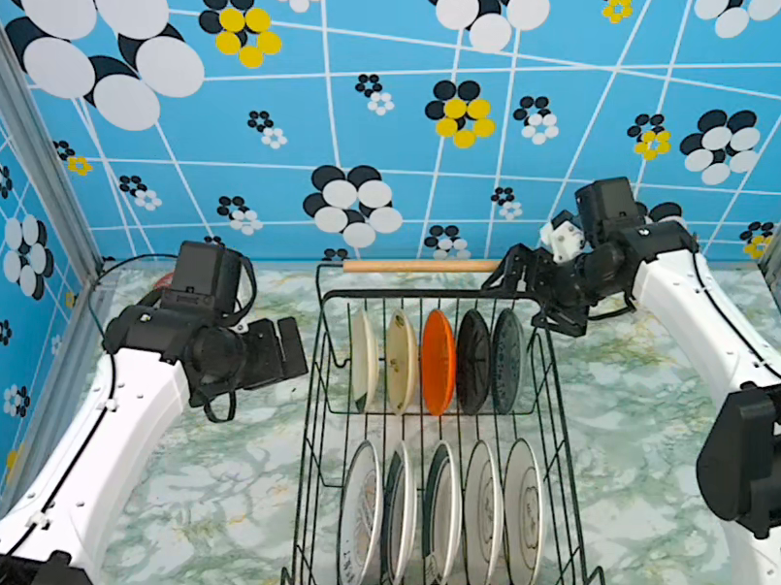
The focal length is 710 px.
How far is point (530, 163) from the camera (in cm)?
111.0
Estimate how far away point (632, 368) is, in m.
1.098
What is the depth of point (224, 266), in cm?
66.2
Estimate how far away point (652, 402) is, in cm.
105.4
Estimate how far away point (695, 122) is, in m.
1.057
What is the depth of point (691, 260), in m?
0.701
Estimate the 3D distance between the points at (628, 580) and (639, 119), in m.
0.650
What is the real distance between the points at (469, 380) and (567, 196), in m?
0.366
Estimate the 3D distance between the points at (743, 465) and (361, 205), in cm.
75.5
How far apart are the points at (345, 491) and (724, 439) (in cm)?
48.9
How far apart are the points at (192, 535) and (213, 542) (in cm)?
3.0
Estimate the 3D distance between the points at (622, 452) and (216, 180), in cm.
74.1
